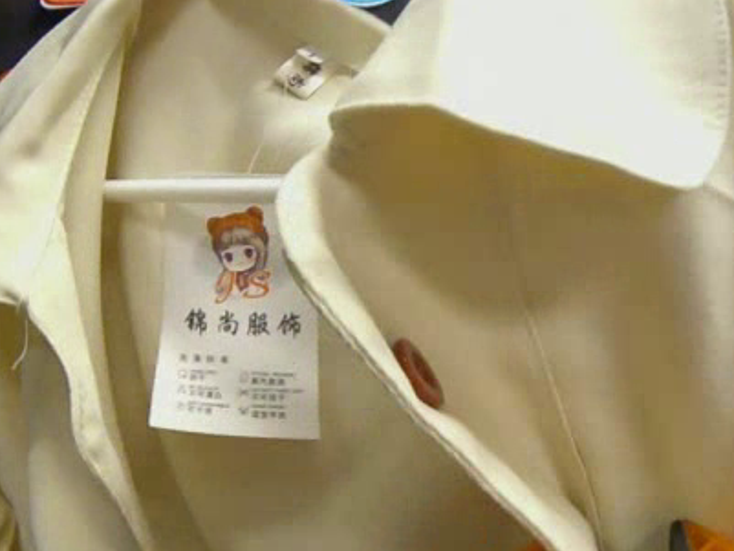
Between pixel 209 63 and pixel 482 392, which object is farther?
pixel 209 63

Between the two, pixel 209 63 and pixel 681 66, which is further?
pixel 209 63

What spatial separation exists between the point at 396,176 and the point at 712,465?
105 millimetres

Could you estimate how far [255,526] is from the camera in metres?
0.204

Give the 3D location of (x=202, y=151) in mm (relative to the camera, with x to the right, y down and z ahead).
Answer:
(-65, -49, 210)

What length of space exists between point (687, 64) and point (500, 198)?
0.189 feet

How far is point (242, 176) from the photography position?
194mm

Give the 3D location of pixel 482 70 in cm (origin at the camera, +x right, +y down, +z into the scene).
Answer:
(2.2, -5.1, 11.9)

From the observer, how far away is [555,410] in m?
0.129

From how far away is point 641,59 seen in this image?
0.117 metres

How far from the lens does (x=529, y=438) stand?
0.426 ft

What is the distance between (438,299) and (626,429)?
56mm

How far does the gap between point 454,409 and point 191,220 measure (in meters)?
0.123

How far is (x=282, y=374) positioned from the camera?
0.195m

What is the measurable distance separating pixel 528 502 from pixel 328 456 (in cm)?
9.5

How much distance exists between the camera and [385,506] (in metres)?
0.187

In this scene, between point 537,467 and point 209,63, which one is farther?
point 209,63

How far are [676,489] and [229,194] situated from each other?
0.535 ft

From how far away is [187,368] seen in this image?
0.638 ft

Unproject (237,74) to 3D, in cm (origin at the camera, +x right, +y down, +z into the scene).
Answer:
(-5.6, -8.3, 21.2)

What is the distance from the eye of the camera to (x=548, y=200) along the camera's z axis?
0.126 m
